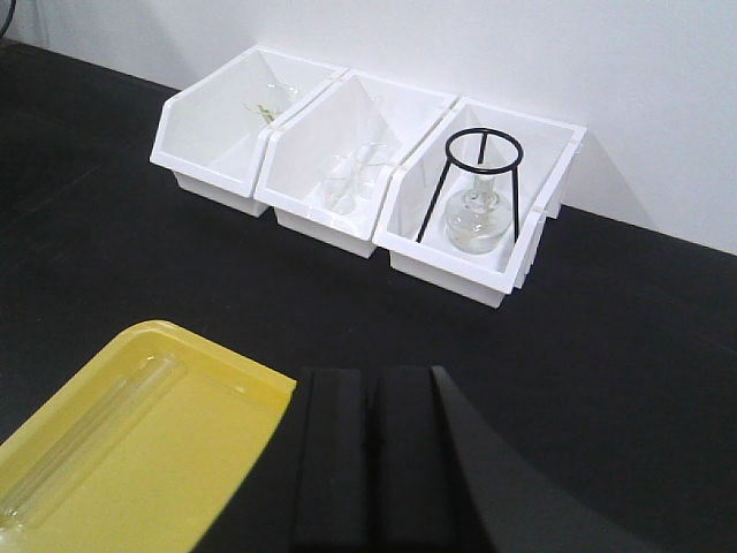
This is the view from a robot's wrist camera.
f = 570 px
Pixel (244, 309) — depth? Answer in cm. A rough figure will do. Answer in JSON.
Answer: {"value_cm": 61}
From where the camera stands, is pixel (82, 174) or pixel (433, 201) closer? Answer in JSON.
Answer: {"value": "pixel (433, 201)"}
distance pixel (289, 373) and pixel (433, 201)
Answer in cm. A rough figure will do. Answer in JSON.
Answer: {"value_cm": 24}
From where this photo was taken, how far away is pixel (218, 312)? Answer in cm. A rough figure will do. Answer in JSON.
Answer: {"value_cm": 61}
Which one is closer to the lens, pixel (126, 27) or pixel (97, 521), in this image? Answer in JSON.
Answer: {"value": "pixel (97, 521)"}
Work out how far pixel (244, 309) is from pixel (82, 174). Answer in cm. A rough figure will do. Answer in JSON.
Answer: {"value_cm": 36}
